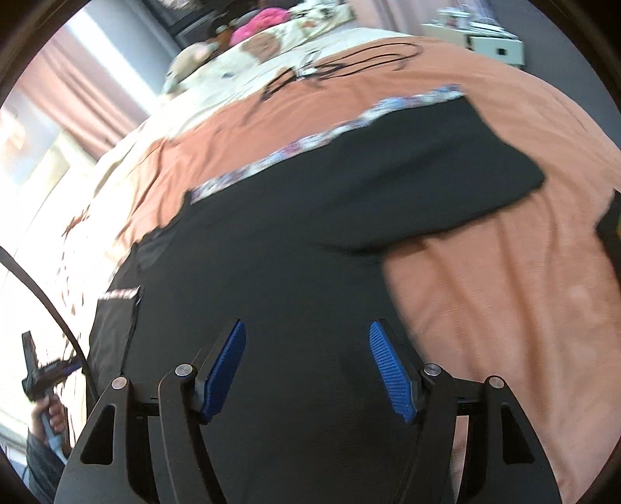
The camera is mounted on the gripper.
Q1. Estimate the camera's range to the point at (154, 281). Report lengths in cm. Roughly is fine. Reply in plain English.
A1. In this image, the depth of the point at (154, 281) is roughly 29cm.

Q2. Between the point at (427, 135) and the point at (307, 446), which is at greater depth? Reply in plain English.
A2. In terms of distance to the camera, between the point at (427, 135) and the point at (307, 446) the larger belongs to the point at (427, 135).

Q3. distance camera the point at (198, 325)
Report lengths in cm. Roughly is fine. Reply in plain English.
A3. The point at (198, 325) has a depth from the camera of 22cm.

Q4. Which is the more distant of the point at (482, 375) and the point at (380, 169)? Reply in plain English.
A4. For the point at (482, 375) versus the point at (380, 169), the deeper object is the point at (380, 169).

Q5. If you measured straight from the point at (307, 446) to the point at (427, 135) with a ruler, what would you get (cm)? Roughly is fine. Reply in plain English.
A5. Going straight from the point at (307, 446) to the point at (427, 135) covers 28cm.

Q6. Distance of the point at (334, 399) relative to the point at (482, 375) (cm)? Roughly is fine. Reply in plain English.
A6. The straight-line distance between the point at (482, 375) and the point at (334, 399) is 9cm.

